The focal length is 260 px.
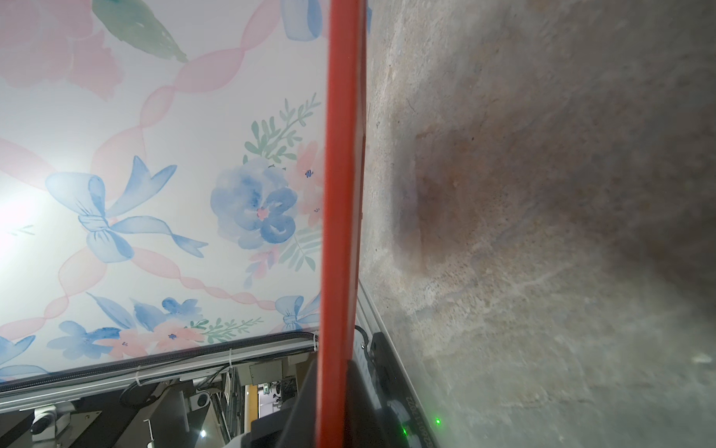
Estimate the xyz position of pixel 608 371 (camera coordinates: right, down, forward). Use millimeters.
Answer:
(89, 49, 100)

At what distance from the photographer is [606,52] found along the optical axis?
8.8cm

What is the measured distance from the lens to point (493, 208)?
0.137 m

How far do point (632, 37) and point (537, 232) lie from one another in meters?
0.064

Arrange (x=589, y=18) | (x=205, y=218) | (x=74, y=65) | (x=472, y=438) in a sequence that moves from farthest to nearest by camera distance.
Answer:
(x=205, y=218)
(x=74, y=65)
(x=472, y=438)
(x=589, y=18)

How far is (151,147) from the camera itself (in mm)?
364

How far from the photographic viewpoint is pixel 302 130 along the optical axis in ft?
1.386

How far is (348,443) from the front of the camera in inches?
2.42

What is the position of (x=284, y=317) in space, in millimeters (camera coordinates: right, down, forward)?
(-173, 200, 595)

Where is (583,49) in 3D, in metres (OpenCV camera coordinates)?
(0.075, -0.054, 0.093)

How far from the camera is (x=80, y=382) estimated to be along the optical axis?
1.504ft

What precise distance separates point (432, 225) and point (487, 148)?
0.222ft

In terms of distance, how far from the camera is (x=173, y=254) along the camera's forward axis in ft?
1.455

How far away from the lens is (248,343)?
584 mm

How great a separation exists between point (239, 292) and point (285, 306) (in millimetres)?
107

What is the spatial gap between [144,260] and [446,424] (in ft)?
1.643

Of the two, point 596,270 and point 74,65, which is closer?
point 596,270

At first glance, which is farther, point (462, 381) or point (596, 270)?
point (462, 381)

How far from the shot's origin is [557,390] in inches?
4.74

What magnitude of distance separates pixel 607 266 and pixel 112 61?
486 mm

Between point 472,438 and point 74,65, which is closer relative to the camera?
point 472,438

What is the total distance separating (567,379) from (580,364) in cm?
1.1

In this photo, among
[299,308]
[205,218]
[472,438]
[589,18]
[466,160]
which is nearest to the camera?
[589,18]
